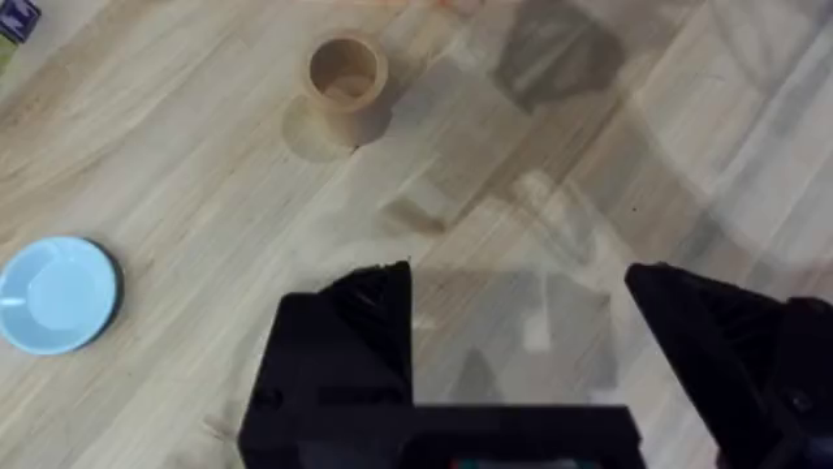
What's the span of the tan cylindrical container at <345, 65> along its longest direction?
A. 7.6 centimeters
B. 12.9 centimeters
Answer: A
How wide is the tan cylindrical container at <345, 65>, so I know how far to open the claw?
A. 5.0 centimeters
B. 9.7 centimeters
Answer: A
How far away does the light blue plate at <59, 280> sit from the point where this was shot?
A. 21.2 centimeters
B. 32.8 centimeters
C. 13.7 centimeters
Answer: B
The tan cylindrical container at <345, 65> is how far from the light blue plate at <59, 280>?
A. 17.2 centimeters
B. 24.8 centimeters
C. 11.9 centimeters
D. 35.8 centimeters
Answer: B
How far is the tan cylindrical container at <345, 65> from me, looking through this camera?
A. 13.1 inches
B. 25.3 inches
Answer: A
